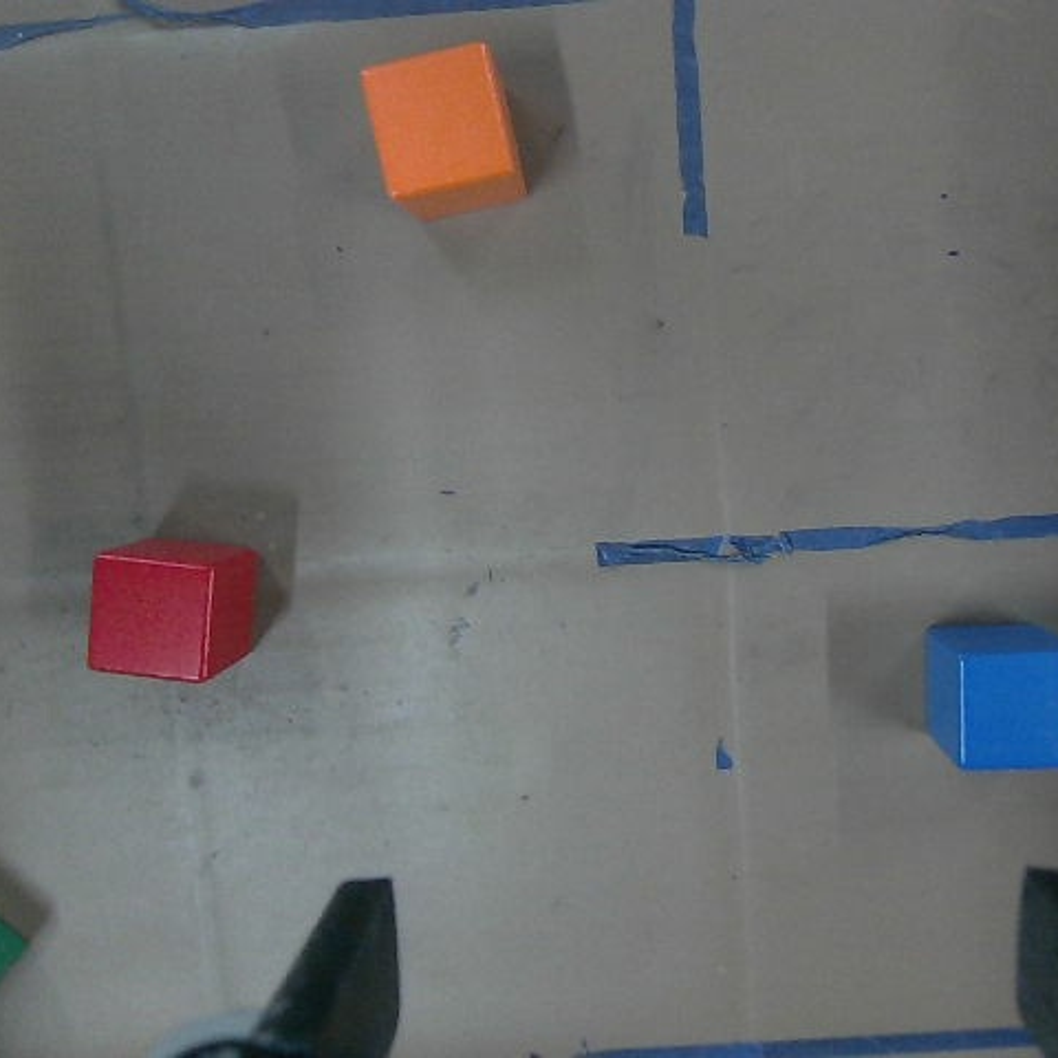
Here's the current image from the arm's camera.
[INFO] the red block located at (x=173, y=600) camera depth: 16.1 inches.
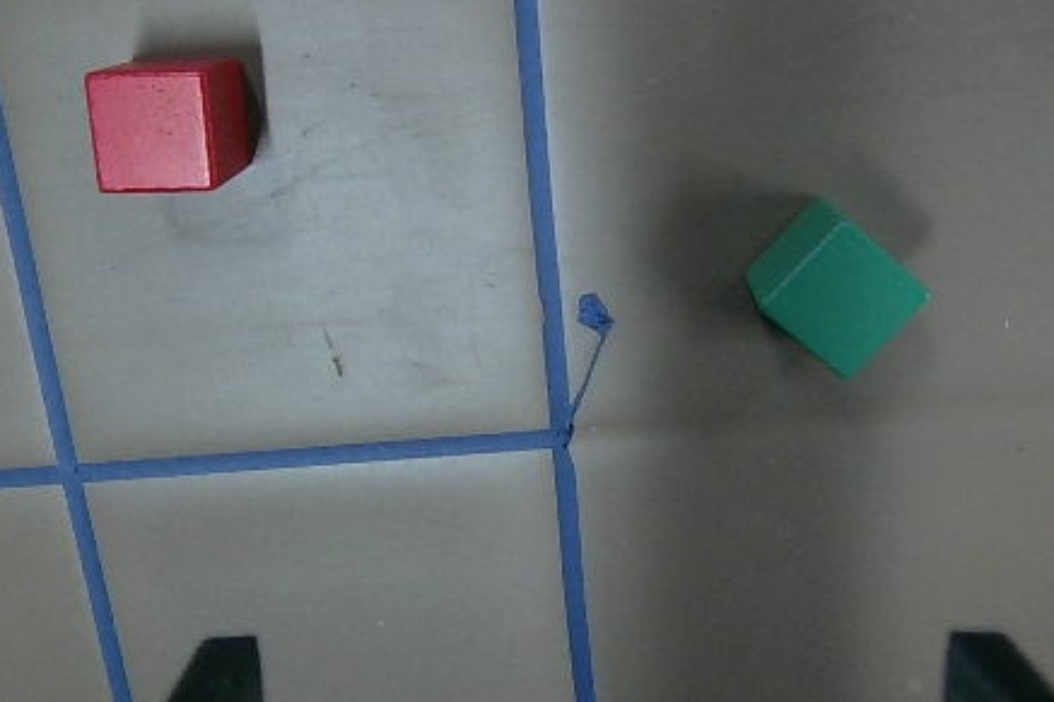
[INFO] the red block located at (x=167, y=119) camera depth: 16.4 inches.
